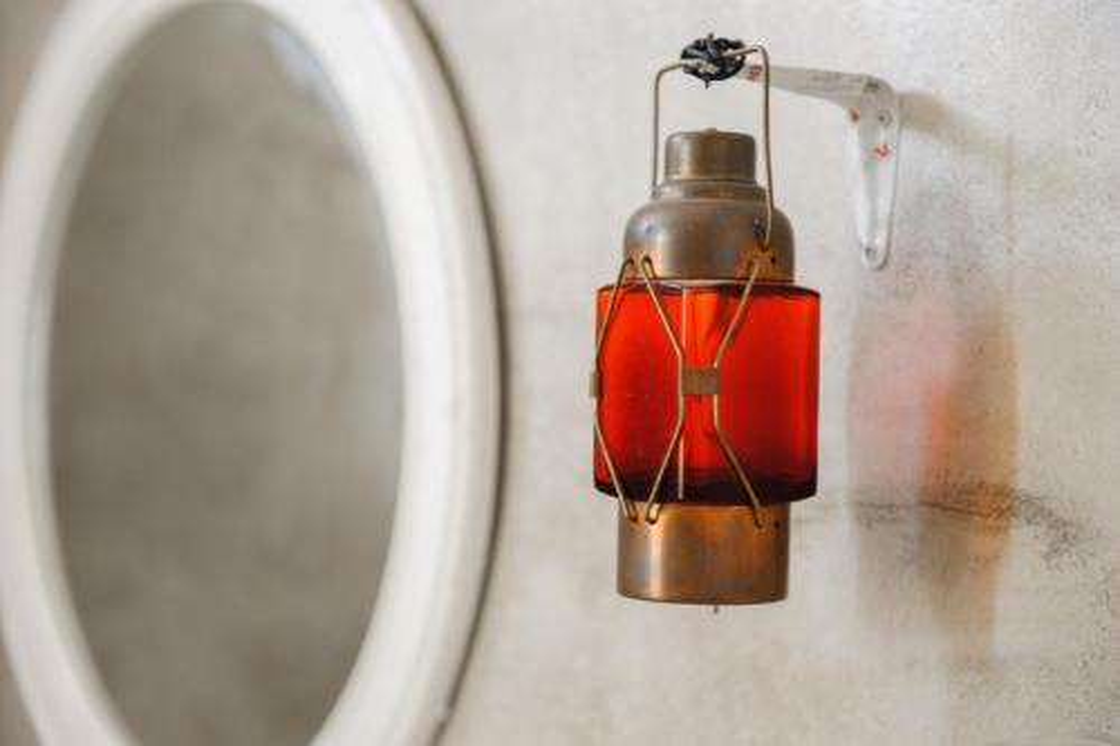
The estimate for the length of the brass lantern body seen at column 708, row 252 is 9 in.
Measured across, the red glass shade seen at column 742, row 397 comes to 4 in.
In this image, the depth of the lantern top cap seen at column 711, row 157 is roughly 40 in.
